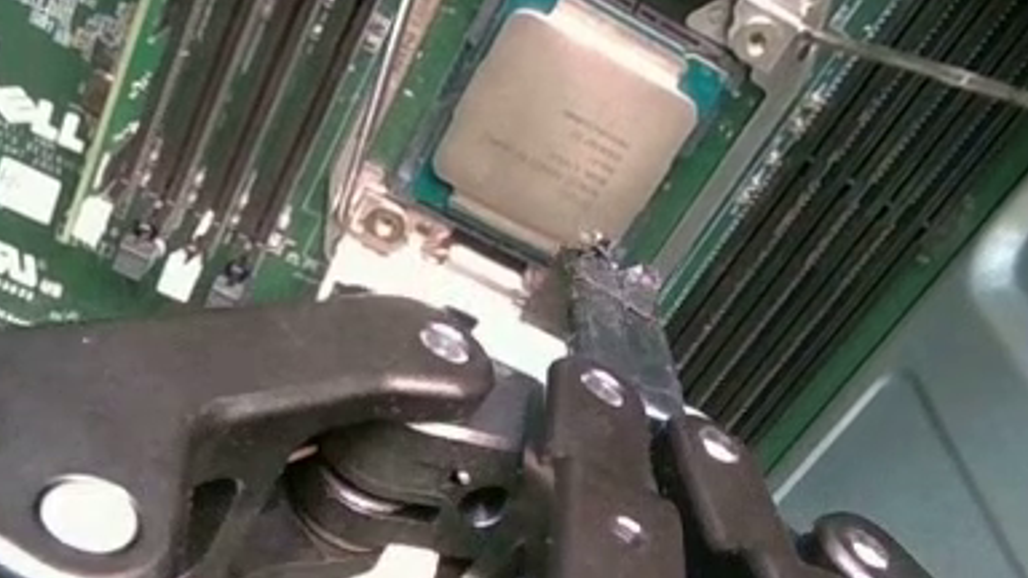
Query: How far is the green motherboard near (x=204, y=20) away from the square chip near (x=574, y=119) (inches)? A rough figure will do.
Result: approx. 3 in
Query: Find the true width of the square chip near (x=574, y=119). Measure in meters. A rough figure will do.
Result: approx. 0.04 m
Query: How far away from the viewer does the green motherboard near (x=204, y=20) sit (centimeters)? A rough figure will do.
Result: approx. 20 cm
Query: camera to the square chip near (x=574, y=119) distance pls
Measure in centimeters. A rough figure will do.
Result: approx. 21 cm
